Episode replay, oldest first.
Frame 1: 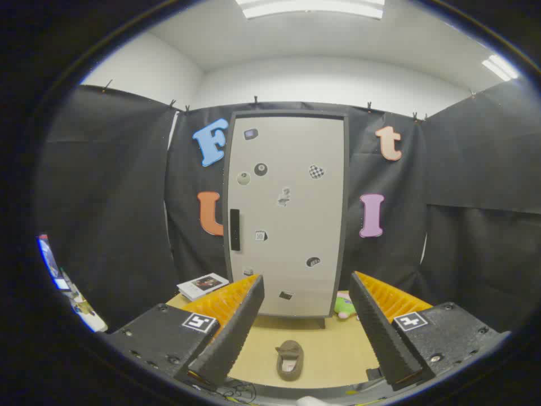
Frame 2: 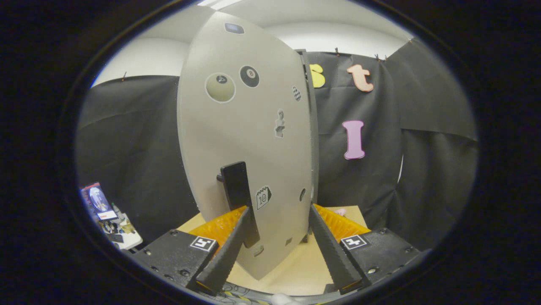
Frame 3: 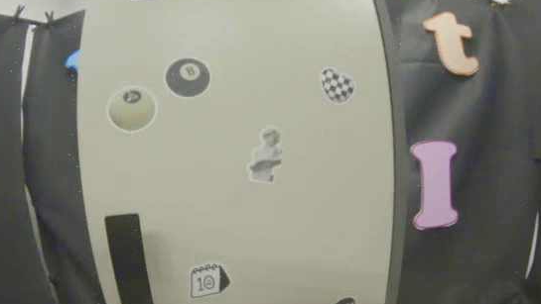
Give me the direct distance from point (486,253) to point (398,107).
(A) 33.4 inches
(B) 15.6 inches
A
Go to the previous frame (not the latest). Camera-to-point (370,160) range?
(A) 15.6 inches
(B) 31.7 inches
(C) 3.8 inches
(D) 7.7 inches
B
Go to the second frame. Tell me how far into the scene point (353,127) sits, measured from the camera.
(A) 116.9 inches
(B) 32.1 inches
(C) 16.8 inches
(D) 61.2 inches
B
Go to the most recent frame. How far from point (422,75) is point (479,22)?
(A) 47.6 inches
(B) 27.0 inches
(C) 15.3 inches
C
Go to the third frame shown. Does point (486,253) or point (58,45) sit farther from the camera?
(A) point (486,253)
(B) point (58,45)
B
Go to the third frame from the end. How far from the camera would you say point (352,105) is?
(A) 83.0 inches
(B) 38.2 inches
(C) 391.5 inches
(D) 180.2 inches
B
